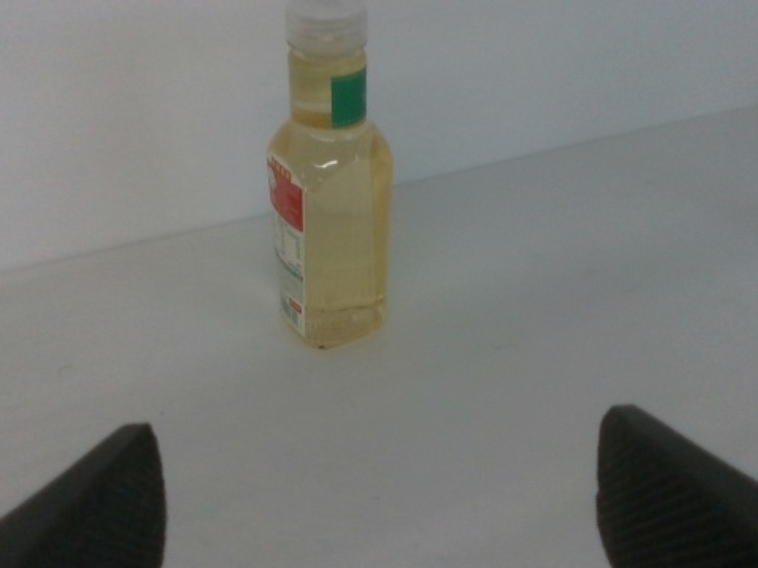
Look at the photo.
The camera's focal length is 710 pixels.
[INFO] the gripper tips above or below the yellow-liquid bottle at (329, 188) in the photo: below
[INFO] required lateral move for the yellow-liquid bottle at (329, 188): left
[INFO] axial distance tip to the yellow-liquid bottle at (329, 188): 27.8 centimeters
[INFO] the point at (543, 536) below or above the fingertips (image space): below
